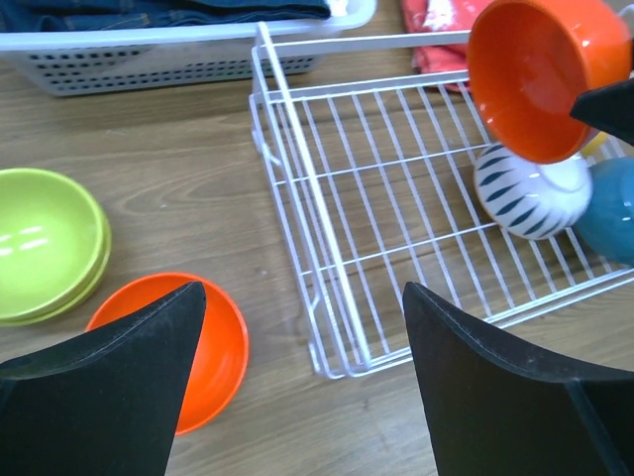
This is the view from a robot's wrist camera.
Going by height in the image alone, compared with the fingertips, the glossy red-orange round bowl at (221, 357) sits lower.
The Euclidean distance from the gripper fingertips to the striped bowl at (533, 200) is 28.6 centimeters.
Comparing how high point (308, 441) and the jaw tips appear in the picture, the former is lower.
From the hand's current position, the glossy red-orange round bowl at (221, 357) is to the left.
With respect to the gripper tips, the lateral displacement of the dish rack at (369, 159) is 6.1 centimeters right.
